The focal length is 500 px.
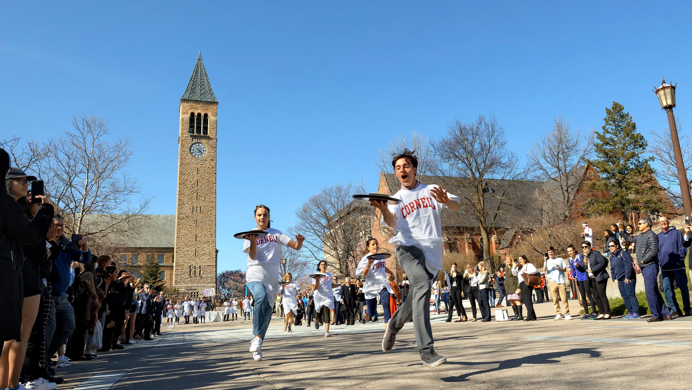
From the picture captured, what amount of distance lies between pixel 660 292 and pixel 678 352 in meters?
10.6

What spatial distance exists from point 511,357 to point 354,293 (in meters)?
19.1

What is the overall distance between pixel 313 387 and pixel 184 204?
256ft

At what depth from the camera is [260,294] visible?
7598 millimetres

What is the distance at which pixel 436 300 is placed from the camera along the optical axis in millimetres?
28114

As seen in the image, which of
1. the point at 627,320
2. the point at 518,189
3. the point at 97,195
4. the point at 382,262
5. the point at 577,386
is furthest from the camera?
the point at 518,189

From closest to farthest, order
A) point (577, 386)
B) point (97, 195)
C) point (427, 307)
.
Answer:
point (577, 386) < point (427, 307) < point (97, 195)

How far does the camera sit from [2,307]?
3.59 metres

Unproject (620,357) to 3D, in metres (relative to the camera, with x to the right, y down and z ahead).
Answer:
(2.70, 1.60, 4.83)

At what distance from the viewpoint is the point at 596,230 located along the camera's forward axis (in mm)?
36651

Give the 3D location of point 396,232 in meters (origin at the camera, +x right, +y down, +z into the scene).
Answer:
(0.54, 0.40, 5.35)

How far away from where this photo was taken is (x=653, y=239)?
1020cm

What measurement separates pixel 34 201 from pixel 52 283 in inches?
77.8

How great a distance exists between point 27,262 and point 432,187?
393cm

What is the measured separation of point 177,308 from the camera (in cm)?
4560

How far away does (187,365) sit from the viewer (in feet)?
25.9

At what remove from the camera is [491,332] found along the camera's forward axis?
34.9 ft

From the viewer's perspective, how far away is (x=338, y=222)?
52965 millimetres

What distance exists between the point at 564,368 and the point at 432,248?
1610mm

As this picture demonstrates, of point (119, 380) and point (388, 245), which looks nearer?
point (119, 380)

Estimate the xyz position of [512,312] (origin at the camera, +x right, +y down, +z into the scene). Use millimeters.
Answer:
(7049, 4967, 20990)

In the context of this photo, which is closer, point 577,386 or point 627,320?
point 577,386

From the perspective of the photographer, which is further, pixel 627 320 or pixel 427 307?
pixel 627 320
